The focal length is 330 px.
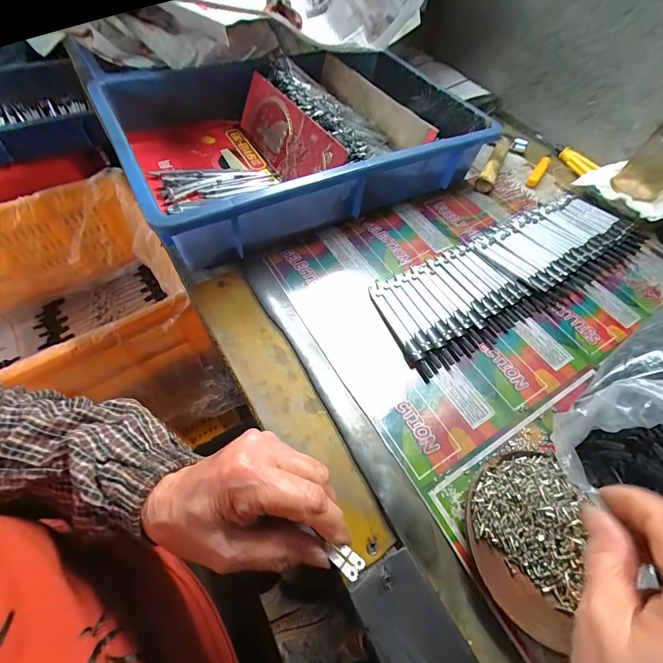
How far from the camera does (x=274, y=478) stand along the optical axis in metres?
0.17

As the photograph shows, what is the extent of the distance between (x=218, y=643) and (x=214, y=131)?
2.006ft

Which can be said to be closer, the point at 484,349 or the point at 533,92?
the point at 484,349

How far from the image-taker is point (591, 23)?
1.465ft

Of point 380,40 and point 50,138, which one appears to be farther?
point 50,138

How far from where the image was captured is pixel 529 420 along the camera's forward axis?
28.9 centimetres

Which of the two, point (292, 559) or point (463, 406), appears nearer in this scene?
point (292, 559)

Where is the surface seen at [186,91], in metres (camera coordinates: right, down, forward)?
(-0.203, -0.336, 0.456)

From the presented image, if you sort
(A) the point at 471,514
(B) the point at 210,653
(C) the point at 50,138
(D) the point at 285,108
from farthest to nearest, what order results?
(C) the point at 50,138 → (D) the point at 285,108 → (B) the point at 210,653 → (A) the point at 471,514

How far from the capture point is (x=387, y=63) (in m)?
0.51

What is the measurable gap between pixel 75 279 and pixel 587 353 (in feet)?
2.85

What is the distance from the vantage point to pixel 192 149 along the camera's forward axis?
462 mm

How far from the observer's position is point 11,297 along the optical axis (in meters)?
0.63

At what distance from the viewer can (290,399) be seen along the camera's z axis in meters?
0.28

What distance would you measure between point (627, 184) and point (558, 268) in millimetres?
214

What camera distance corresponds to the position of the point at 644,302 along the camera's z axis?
0.37 m

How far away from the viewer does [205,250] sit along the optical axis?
1.075 feet

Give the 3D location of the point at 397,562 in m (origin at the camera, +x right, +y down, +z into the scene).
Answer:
(0.044, 0.155, 0.218)

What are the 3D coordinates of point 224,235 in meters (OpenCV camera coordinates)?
(-0.105, -0.094, 0.319)

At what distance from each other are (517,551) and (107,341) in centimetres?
50.6

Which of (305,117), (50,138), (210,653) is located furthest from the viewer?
(50,138)

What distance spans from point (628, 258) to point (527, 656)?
435 millimetres

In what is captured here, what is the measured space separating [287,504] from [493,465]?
0.555 ft
